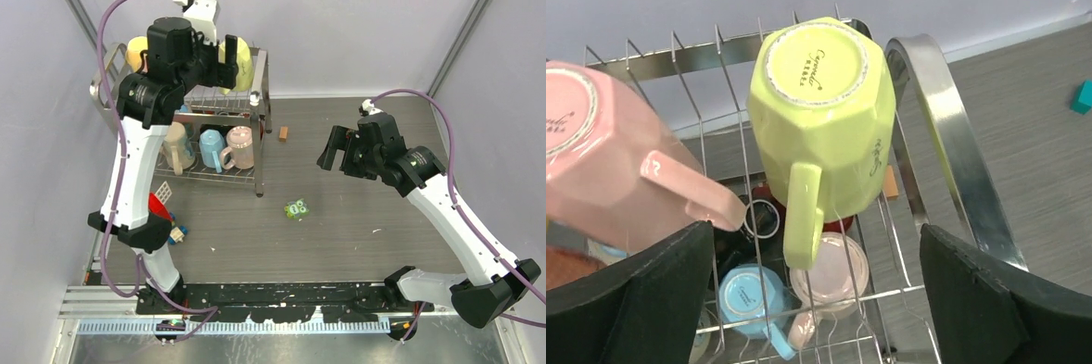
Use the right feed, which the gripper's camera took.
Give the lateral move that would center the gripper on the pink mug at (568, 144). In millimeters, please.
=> Best guess: 106 millimeters left.
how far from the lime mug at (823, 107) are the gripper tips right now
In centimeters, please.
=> 5.4 centimeters in a straight line.
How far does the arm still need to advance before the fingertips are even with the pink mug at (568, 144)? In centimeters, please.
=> Estimated 3.8 centimeters.
